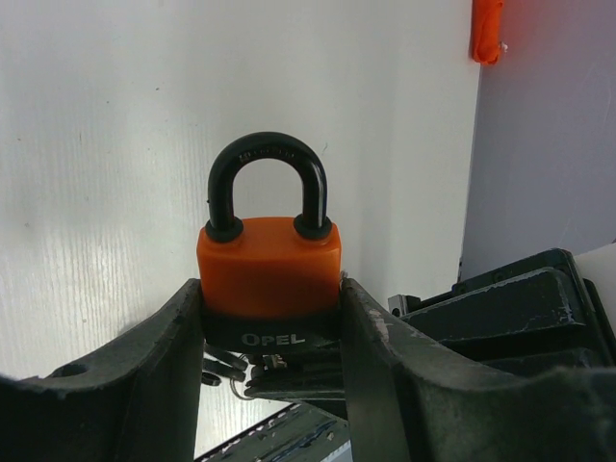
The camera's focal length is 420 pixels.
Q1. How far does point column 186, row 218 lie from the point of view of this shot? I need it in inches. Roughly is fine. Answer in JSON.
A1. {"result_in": 14}

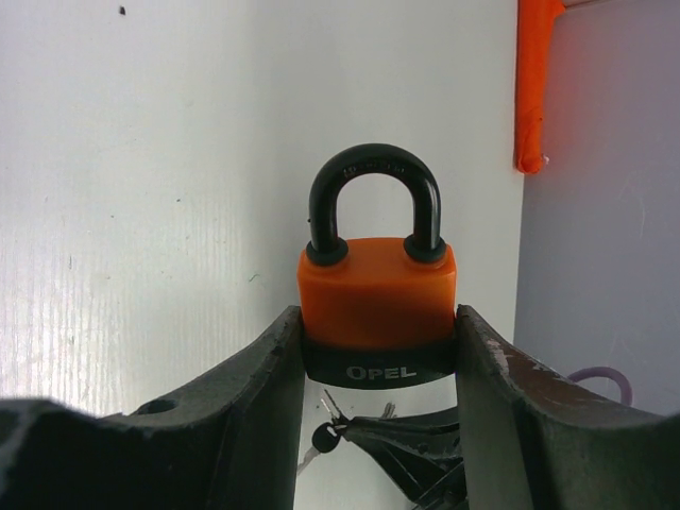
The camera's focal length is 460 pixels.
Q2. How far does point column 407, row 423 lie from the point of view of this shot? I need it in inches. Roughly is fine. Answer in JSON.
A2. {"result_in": 14}

